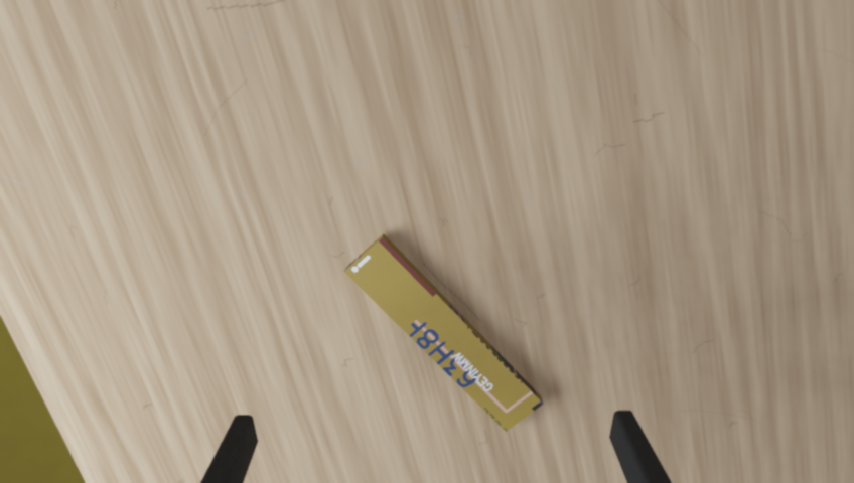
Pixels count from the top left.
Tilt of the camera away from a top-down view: 17°
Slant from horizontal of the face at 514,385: 0°
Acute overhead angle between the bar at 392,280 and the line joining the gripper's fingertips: 48°
